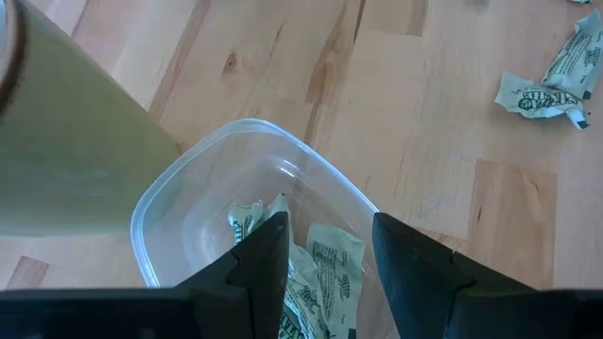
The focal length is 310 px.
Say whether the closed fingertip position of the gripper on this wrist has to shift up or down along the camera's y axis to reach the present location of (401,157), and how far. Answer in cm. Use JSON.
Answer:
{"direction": "up", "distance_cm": 2.8}

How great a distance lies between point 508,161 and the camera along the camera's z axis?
17.5 cm

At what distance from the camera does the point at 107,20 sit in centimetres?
24.6

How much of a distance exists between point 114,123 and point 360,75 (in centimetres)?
14.6

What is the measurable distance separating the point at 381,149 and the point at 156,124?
0.139m

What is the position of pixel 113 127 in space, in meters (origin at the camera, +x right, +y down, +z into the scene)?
(-0.083, -0.020, 0.132)

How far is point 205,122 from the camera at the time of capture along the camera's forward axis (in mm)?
208

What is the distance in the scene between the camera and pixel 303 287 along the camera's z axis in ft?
0.460

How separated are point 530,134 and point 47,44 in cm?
23.4

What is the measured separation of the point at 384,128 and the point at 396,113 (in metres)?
0.013

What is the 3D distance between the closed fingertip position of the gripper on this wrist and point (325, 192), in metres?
0.074

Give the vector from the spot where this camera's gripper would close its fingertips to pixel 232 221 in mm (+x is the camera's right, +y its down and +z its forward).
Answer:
(-50, 8, 61)

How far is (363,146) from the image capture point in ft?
0.620

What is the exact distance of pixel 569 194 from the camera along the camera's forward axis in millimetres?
166

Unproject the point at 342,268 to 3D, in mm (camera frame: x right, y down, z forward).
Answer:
(20, 50, 160)

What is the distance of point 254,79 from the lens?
8.38 inches

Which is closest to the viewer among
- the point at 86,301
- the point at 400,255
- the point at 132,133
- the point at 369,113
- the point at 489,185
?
the point at 86,301

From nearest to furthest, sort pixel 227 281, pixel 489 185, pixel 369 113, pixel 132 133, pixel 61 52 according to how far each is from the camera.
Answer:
pixel 227 281
pixel 61 52
pixel 132 133
pixel 489 185
pixel 369 113

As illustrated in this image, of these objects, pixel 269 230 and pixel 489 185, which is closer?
pixel 269 230

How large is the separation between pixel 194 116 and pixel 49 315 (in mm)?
189

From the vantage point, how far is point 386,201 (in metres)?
0.178

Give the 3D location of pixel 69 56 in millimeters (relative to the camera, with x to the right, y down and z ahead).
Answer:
(-87, -43, 112)

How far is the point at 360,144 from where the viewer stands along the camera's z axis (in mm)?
190

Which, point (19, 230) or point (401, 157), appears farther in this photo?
point (401, 157)

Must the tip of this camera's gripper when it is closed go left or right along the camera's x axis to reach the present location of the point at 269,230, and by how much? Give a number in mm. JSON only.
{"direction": "left", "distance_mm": 20}

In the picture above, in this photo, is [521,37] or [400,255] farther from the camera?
[521,37]

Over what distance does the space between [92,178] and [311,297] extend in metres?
0.108
